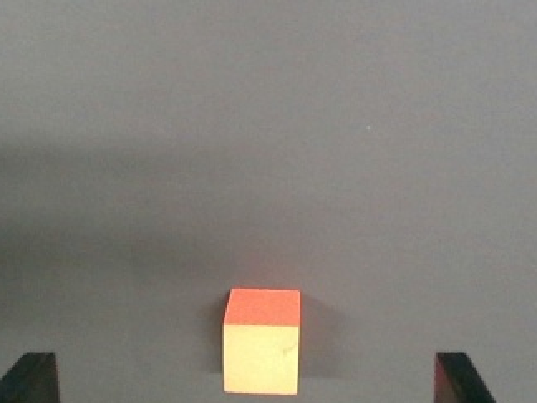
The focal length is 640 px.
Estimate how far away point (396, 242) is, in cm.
54.5
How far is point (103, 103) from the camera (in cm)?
52.4
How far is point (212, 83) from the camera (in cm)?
51.6
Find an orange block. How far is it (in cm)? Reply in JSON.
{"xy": [262, 319], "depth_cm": 51.6}
